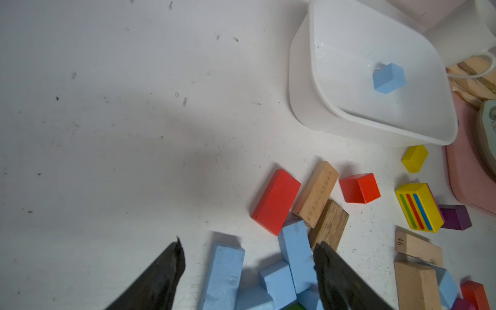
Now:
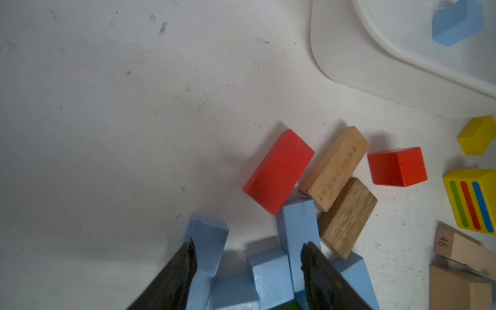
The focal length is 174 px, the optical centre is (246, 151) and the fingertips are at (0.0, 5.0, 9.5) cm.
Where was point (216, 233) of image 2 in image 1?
[235, 254]
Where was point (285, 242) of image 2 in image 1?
[286, 255]
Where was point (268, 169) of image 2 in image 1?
[268, 200]
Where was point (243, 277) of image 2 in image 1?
[257, 287]
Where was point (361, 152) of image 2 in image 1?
[333, 179]
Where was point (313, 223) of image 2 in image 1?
[305, 237]
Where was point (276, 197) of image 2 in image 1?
[276, 220]
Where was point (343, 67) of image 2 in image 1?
[314, 120]
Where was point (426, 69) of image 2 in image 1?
[366, 125]
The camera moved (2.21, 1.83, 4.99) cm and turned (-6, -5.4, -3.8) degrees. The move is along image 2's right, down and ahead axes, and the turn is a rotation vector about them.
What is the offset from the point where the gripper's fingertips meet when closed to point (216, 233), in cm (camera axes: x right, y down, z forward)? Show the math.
Same point in image 1: (235, 254)
Lens distortion: small
With the camera's turn undone = (235, 254) rotated by (6, 5.4, 3.8) degrees = (246, 230)
Parallax in x = 246 - 216 = 30 px
Pixels from centre = 246 - 246 = 0 px
Depth = (focal length · move right - pixels from centre · move ahead) / parallax = (174 · 2.21 - 0 · 4.99) / 30 = (384.54 - 0) / 30 = 384.54 / 30 = 12.8 cm
Right of the camera ≈ -2.3 cm
Down from the camera ≈ 5.7 cm
Offset = (right, down, depth) - fingertips = (-2.3, 5.7, 12.8) - (0.0, 5.0, 9.5) = (-2.3, 0.7, 3.3) cm
Would closing now pinch that exact spot? no
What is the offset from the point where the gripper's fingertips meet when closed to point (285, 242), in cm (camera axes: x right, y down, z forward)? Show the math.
Same point in image 1: (286, 255)
Lens distortion: small
With the camera's turn undone = (286, 255) rotated by (6, 5.4, 3.8) degrees = (295, 237)
Parallax in x = 295 - 285 = 10 px
Pixels from centre = 295 - 246 = 49 px
Depth = (focal length · move right - pixels from centre · move ahead) / parallax = (174 · 2.21 - 49 · 4.99) / 10 = (384.54 - 244.51) / 10 = 140.03 / 10 = 14.0 cm
Right of the camera ≈ 3.1 cm
Down from the camera ≈ 6.9 cm
Offset = (right, down, depth) - fingertips = (3.1, 6.9, 14.0) - (0.0, 5.0, 9.5) = (3.1, 1.9, 4.5) cm
Would closing now pinch that exact spot? no
